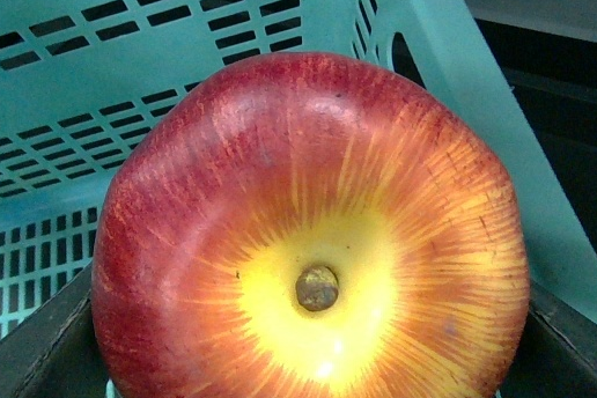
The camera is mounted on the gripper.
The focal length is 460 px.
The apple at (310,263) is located 3.4 centimeters from the end effector's fingertips.
